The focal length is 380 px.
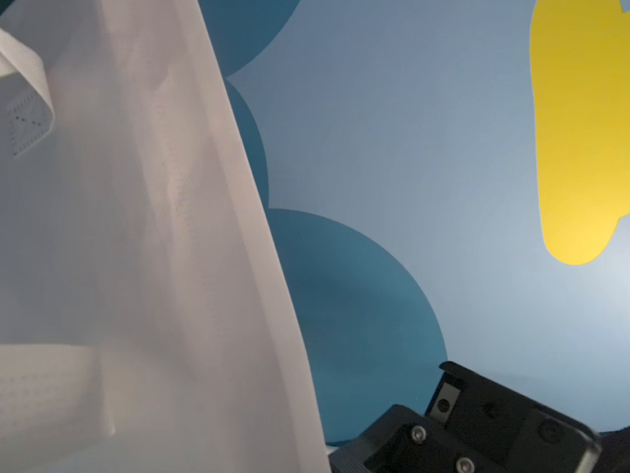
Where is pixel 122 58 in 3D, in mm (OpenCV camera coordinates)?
(-65, -54, 128)

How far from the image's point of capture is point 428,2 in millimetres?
566

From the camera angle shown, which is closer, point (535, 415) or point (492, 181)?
point (535, 415)

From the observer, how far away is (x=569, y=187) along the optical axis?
593 mm

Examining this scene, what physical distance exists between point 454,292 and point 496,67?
0.310m

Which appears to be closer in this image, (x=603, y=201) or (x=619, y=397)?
(x=603, y=201)

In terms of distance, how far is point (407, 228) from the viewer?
25.38 inches

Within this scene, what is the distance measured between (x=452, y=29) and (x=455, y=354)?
0.474 m

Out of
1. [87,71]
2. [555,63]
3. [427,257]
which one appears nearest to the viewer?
[87,71]

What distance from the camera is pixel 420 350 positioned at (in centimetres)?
70.0

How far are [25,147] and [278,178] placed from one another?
52.9 centimetres

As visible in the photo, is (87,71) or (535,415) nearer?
(87,71)

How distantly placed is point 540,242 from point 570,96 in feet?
0.610

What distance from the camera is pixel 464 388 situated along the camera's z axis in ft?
0.591

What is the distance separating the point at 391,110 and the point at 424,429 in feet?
1.670

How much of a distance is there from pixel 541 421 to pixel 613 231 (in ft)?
1.808

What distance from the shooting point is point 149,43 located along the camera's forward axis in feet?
0.413

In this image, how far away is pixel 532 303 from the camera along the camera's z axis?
642 millimetres

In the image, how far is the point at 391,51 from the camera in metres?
0.586

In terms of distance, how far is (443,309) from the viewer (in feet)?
2.200

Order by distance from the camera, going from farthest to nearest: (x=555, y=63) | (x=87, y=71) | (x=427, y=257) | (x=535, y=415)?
(x=427, y=257) → (x=555, y=63) → (x=535, y=415) → (x=87, y=71)

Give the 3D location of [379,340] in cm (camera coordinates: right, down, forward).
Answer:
(11.8, 18.6, 70.9)

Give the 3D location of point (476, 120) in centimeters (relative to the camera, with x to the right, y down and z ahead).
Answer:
(22.2, -14.6, 59.0)
